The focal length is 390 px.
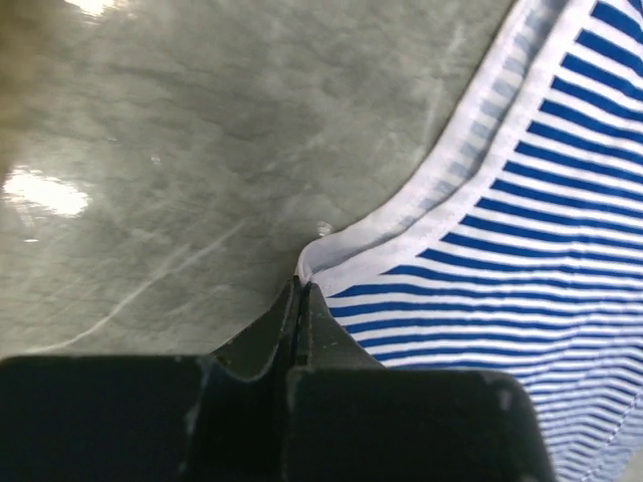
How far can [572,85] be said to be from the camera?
0.167 metres

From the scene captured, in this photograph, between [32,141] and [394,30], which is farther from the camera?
[394,30]

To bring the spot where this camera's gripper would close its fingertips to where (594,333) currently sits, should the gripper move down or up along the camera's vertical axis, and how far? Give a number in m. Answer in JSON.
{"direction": "down", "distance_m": 0.043}

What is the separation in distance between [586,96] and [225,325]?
187mm

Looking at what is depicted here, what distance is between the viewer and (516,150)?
0.173 meters

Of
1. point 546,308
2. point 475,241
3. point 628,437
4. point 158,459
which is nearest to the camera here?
point 158,459

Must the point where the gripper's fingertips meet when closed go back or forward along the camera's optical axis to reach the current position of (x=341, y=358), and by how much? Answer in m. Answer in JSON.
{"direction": "back", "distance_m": 0.071}

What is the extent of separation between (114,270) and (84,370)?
11.9cm

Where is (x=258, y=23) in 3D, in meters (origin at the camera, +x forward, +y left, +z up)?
(0.124, 0.019, 0.070)

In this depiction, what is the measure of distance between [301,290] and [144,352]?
7.4 cm

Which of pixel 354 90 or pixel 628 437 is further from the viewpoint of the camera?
pixel 628 437

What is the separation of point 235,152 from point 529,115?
0.413 ft

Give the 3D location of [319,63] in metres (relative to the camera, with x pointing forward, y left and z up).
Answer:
(0.135, 0.000, 0.062)

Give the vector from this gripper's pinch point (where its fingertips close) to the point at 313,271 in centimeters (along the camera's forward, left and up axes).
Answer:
(1.9, -0.3, 0.6)

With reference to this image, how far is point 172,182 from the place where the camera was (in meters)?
0.134

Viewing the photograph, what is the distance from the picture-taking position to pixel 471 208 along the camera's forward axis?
179 mm

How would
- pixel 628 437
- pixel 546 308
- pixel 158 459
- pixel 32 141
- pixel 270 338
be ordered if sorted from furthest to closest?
pixel 628 437, pixel 546 308, pixel 32 141, pixel 270 338, pixel 158 459

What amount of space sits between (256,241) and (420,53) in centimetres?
9.4

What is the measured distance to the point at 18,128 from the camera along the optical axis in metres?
0.113

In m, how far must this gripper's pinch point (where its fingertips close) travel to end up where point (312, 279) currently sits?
0.019

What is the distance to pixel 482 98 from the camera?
163 millimetres

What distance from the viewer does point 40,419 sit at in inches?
1.21

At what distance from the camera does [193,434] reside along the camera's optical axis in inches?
1.34

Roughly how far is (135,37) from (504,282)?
0.196 m

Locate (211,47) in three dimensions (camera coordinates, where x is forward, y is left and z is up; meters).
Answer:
(0.122, 0.034, 0.061)

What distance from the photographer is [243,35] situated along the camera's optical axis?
0.124 meters

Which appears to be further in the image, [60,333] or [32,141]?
[60,333]
